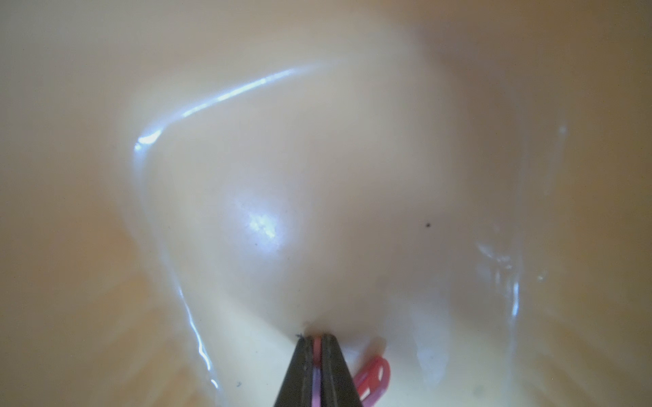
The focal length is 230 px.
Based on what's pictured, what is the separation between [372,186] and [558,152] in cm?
5.4

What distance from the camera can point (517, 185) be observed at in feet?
0.233

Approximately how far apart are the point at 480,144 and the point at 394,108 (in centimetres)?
2.8

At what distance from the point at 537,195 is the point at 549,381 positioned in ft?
0.242

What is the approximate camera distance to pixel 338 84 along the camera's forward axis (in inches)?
2.65

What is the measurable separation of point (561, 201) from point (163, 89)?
0.412 ft

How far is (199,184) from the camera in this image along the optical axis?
3.11 inches

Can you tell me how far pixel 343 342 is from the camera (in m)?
0.092

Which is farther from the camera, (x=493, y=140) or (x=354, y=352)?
(x=354, y=352)

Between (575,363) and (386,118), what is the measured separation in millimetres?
113

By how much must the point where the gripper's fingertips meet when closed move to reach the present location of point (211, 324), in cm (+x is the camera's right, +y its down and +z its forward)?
(-4.7, -0.6, 0.7)

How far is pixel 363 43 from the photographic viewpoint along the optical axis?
0.065 m

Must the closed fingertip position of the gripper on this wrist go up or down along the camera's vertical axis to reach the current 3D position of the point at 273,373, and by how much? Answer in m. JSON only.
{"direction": "down", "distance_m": 0.018}

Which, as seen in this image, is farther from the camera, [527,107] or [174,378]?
[174,378]

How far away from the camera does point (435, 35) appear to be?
0.204ft

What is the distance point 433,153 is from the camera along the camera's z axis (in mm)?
71

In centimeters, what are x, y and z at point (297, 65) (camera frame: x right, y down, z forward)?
(-0.6, -4.1, 6.7)

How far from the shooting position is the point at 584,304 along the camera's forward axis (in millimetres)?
80

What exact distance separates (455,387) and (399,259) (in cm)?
6.4

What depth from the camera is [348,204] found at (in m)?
0.077

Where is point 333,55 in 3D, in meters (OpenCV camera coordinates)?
(0.005, -0.043, 0.066)

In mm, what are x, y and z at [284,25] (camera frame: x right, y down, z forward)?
(-9, -50, 65)

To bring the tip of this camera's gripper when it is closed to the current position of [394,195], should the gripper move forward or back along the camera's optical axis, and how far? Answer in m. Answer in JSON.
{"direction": "back", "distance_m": 0.020}

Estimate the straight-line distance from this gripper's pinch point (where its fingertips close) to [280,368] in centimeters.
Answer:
2.5

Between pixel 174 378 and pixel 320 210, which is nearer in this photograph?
pixel 320 210
